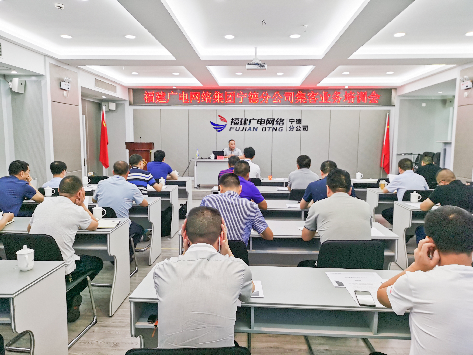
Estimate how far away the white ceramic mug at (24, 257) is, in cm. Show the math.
Endpoints: (24, 245), (24, 270)
Actual span ≈ 15.2 cm
Span in pixels = 270 - 245 = 25 px
Focal length ≈ 370 px
Depth = focal length × actual span / span in pixels = 370 × 15.2 / 25 = 225.0 cm
